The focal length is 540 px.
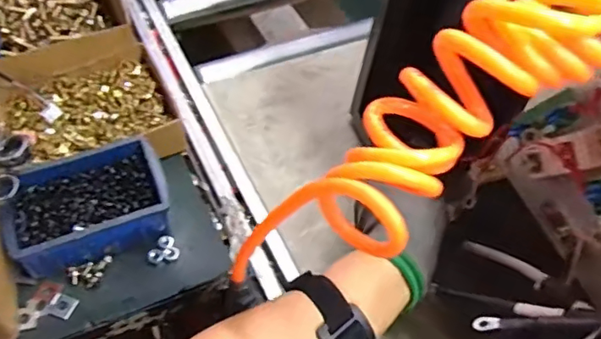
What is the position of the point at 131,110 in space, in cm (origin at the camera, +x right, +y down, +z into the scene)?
(-17.7, -6.1, 55.0)

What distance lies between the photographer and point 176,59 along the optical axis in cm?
66.7

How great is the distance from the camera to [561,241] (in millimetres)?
444

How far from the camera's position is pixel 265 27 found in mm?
1061

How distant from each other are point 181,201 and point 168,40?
0.856 feet

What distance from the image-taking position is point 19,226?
1.471 feet

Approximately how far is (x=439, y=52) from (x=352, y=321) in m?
0.178

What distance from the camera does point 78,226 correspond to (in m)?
0.448

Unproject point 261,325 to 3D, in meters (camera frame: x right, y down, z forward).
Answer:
(-0.026, 0.102, 0.340)

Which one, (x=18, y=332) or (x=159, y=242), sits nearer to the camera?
(x=18, y=332)

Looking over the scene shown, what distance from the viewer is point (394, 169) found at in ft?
0.865

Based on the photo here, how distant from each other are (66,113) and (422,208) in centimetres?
36.5

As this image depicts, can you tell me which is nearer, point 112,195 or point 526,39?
point 526,39

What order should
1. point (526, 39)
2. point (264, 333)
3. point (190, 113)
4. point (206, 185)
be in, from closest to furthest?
point (526, 39) < point (264, 333) < point (206, 185) < point (190, 113)

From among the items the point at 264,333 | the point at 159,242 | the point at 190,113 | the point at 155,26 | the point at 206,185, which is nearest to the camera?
the point at 264,333

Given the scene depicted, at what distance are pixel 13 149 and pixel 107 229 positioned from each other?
101 mm

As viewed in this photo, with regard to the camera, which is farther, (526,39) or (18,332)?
(18,332)

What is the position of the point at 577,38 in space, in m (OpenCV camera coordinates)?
(0.117, -0.055, 0.254)

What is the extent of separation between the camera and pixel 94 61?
568 millimetres

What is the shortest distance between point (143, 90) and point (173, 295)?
23.2cm

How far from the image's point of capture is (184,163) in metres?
0.548

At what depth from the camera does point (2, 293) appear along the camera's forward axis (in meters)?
0.399

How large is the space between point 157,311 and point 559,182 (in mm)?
343
